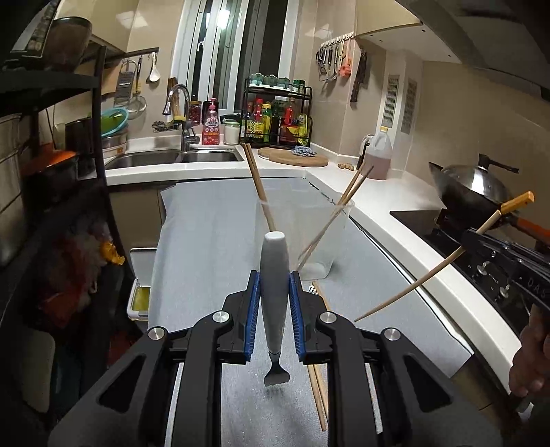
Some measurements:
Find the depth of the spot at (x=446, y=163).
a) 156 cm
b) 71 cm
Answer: b
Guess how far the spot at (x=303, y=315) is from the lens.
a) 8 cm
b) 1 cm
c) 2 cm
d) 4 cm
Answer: a
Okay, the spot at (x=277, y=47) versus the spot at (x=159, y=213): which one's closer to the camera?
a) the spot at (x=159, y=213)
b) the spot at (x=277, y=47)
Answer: a
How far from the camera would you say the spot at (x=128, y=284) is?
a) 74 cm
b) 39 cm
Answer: a
